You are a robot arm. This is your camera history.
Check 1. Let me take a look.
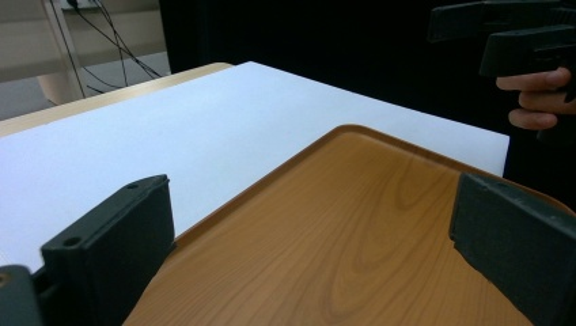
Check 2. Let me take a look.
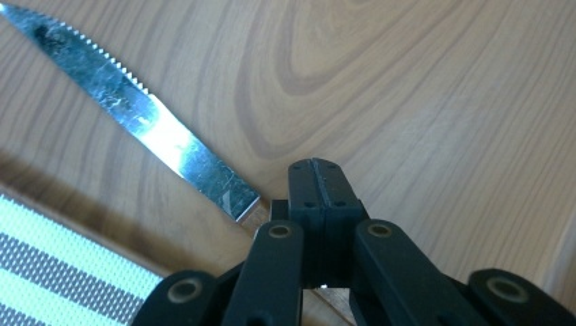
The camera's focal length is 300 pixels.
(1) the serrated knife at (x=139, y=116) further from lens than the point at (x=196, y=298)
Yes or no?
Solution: Yes.
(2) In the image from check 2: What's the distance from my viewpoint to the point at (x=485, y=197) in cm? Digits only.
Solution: 12.3
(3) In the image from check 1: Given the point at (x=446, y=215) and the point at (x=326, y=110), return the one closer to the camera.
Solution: point at (x=446, y=215)
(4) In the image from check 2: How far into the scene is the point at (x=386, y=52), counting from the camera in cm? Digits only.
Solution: 11.7
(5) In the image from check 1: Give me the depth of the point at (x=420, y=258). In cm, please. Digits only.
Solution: 24.1
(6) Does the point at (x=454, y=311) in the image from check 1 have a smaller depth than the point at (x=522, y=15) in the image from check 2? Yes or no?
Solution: No.
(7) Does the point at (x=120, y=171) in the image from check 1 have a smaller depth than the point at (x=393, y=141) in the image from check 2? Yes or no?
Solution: No.
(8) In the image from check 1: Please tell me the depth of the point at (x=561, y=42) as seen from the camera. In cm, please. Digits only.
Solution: 15.6
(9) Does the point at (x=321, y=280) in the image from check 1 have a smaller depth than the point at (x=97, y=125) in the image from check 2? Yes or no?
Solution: No.
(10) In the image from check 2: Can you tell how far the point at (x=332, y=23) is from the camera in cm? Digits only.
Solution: 11.5
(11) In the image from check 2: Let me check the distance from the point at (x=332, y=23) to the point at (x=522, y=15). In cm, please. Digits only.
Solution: 8.4
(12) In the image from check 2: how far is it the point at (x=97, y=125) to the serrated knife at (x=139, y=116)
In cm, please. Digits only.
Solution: 1.5
